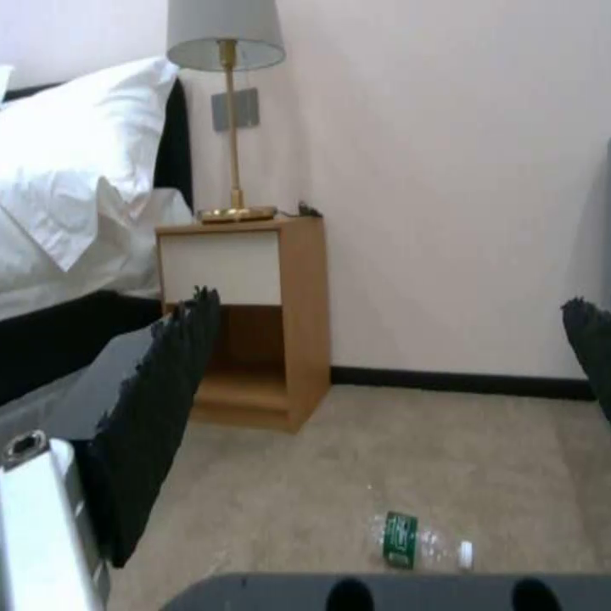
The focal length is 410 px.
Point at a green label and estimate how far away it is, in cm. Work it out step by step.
Location: (401, 527)
Opposite edges: (383, 538), (415, 541)
Size in the image = √((415 − 383)² + (541 − 538)²) = 32 px
True size ≈ 5.3 cm
Depth = focal length × true size ÷ size in the image = 410 × 5.3 ÷ 32 = 67.9 cm
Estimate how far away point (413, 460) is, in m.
1.001
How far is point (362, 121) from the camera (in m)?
1.295
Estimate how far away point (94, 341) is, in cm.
105.5
